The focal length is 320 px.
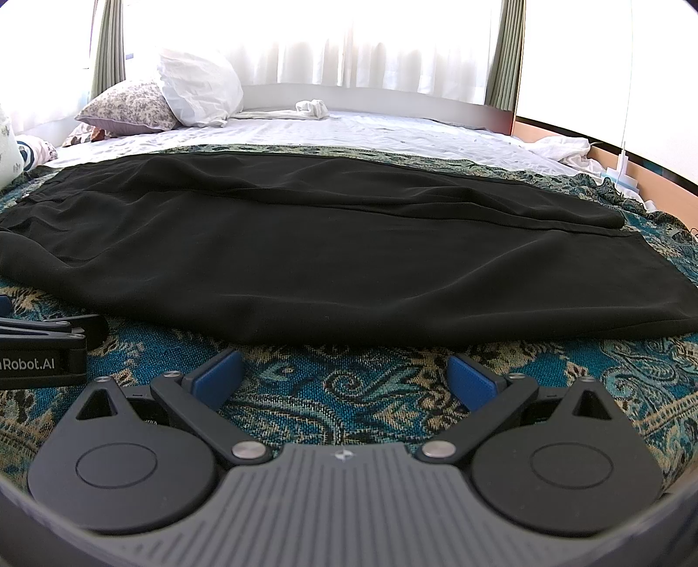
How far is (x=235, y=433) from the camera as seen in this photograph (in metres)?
0.061

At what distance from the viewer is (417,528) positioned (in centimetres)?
3.7

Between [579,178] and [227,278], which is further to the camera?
[579,178]

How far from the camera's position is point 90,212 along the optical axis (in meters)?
0.257

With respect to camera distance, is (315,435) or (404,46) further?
(404,46)

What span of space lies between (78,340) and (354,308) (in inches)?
5.39

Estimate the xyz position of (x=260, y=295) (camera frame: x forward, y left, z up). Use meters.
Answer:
(0.180, 0.049, -0.008)

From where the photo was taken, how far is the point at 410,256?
23.3cm

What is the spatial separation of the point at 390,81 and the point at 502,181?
4.339 feet

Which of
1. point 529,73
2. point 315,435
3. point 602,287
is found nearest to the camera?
point 315,435

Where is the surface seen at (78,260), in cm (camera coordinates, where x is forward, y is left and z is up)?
(19.3, 21.0, 1.6)

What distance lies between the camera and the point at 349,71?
1422mm

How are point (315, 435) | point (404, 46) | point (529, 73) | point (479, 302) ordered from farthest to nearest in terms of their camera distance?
1. point (404, 46)
2. point (529, 73)
3. point (479, 302)
4. point (315, 435)

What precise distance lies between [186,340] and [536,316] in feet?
0.638

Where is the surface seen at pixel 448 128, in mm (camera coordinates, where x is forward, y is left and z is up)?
(1263, -440, 659)

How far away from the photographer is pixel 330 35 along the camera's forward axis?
4.309 feet

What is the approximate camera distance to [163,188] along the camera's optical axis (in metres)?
0.308

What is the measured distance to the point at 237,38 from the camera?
50.38 inches

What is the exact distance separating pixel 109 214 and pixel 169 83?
2.929 ft

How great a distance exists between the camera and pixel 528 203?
38.5 centimetres

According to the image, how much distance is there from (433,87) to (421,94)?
0.276 ft

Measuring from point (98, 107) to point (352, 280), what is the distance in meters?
1.249

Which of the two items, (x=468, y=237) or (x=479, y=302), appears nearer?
(x=479, y=302)
